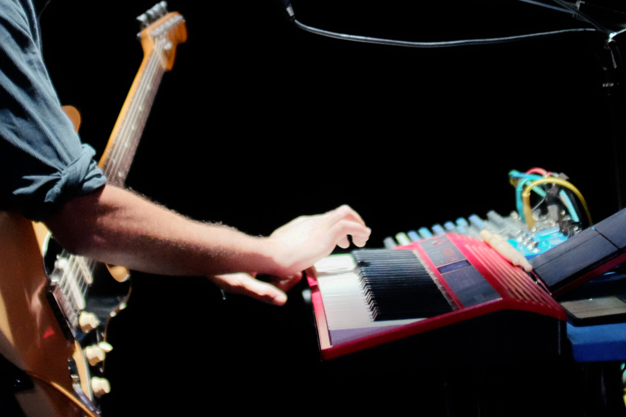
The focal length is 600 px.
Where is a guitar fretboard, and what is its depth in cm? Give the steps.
Position in the image: (132, 120)
Endpoints: (109, 183), (160, 45)
Size in pixels = √((160 - 109)² + (183 - 45)²) = 147 px
Actual size ≈ 20.0 cm
Distance from the camera = focal length × actual size / size in pixels = 600 × 20.0 / 147 = 81.6 cm
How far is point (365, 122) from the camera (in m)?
1.026
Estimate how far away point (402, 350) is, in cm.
50.1
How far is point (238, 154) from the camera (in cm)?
104.7
